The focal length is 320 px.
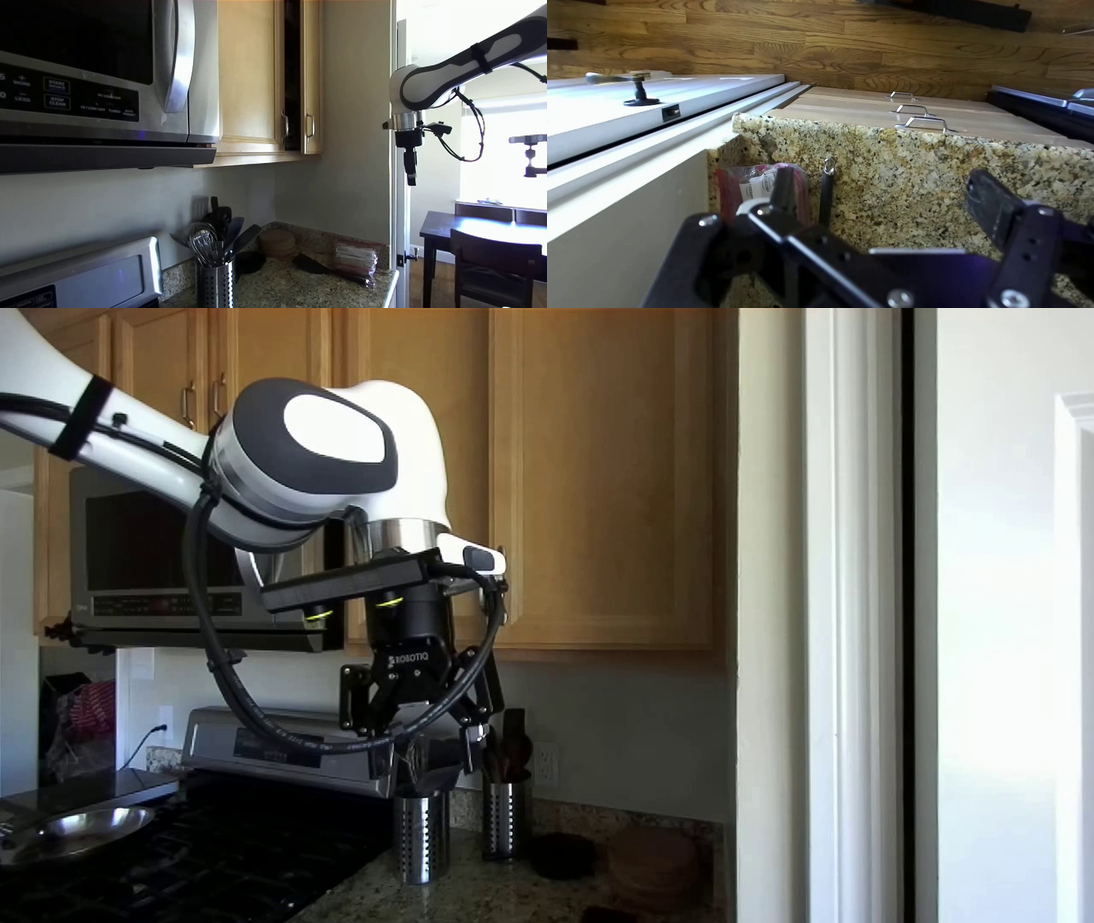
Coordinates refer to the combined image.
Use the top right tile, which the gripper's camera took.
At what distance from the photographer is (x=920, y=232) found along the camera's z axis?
629mm

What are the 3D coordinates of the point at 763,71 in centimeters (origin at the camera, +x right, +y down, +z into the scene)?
(-28.0, -40.5, 157.3)

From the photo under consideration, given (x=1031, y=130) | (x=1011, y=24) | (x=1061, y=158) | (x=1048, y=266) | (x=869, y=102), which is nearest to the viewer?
(x=1048, y=266)

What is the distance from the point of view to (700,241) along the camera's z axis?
98 millimetres

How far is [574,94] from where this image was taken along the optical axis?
745mm

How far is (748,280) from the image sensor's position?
72.1cm

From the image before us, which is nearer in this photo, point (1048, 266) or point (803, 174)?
point (1048, 266)

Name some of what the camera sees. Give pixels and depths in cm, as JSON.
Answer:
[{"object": "white door", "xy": [715, 91], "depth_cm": 87.7}]

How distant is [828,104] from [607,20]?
137.0 cm

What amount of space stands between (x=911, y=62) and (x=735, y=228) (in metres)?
1.482

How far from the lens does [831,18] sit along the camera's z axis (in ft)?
4.766

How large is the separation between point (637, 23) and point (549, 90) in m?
0.959

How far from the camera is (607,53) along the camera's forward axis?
1667mm

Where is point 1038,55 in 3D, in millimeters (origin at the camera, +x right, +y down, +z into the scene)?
(941, -426, 1380)

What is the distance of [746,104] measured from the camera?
887 millimetres

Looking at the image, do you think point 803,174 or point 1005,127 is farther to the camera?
point 1005,127

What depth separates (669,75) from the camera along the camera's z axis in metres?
1.581

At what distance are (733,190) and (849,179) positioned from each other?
216 mm
